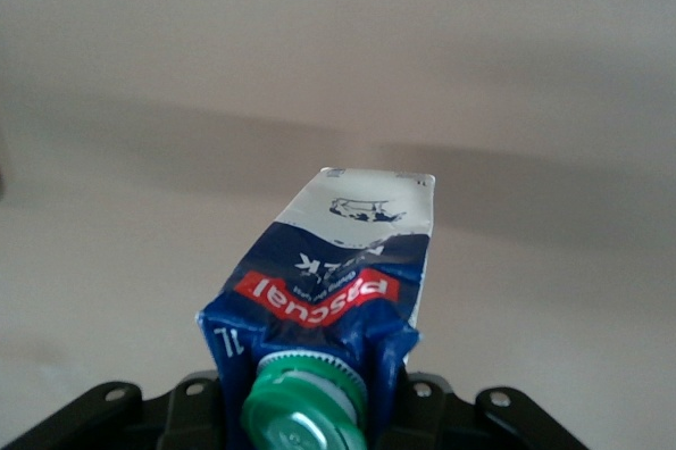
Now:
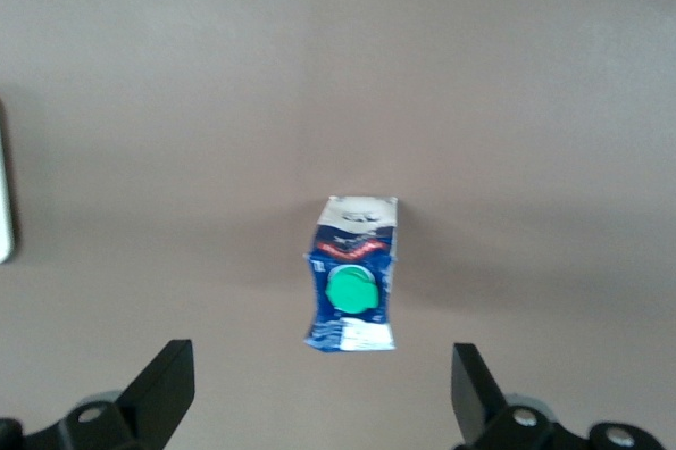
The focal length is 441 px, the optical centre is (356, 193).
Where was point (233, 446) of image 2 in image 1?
hidden
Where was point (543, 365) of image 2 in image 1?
[584, 321]
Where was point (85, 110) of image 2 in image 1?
[51, 28]
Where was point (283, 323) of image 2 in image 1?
hidden
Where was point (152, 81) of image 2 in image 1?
out of view
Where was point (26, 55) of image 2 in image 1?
out of view
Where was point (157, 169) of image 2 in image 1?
[153, 106]
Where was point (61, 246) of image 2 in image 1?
[51, 189]
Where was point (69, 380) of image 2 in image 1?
[84, 318]
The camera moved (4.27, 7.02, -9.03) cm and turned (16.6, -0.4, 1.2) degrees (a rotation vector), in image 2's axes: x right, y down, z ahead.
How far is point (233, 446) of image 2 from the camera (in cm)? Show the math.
Same point in image 1: hidden, so can't triangulate
Estimated depth: about 58.0 cm
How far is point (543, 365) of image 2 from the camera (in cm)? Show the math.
Same point in image 1: (584, 321)
Lens distortion: small
Without the rotation = (584, 321) rotated by (-16.6, 0.4, -1.2) degrees = (625, 472)
Parallax in y = 472 - 365 = 107 px
Pixels from centre = 472 - 193 = 279 px
Depth = (focal length * move down - pixels from centre * move ahead) / parallax = (441 * 7.02 - 279 * (-9.03)) / 107 = (3095.82 - (-2519.37)) / 107 = 5615.19 / 107 = 52.5 cm
